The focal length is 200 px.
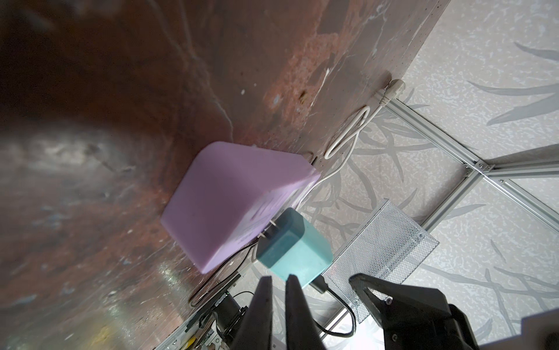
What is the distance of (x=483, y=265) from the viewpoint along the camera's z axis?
2.107ft

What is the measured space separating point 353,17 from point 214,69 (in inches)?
3.54

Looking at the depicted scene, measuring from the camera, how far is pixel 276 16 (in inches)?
2.56

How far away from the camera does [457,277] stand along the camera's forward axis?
660 mm

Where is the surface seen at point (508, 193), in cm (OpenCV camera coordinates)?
(73.0, 5.8, 61.9)

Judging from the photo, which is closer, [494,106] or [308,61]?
[308,61]

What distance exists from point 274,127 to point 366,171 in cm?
71.8

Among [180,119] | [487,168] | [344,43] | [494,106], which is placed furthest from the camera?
[487,168]

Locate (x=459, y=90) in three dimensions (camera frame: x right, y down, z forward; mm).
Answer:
(458, -197, 492)

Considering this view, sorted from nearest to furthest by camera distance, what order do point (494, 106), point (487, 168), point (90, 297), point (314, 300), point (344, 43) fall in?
point (90, 297), point (344, 43), point (494, 106), point (487, 168), point (314, 300)

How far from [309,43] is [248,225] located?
8.4cm

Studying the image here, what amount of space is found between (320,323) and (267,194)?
2.888ft

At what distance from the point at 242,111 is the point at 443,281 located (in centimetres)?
90.4

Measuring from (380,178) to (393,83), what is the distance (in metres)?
0.419

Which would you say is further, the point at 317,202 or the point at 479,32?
the point at 317,202

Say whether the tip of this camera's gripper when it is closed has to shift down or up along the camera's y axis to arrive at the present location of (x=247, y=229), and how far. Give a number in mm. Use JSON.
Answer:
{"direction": "up", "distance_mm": 25}

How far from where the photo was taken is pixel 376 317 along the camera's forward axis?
0.640 feet

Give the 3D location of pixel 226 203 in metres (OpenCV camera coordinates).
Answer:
(-0.020, 0.011, 0.076)

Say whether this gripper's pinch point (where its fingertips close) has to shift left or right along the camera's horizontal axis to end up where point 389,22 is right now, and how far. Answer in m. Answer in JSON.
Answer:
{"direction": "right", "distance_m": 0.090}

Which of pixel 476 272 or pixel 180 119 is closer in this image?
pixel 180 119

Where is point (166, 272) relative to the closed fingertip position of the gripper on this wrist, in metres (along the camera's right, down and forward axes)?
(-0.081, 0.017, 0.047)

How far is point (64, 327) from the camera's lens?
0.293 feet

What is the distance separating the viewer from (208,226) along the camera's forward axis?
0.079 m

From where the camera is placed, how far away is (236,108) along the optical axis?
0.264ft

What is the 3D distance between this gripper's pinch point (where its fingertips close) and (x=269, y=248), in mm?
45

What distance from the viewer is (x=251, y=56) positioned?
0.068 metres

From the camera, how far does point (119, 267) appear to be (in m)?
0.091
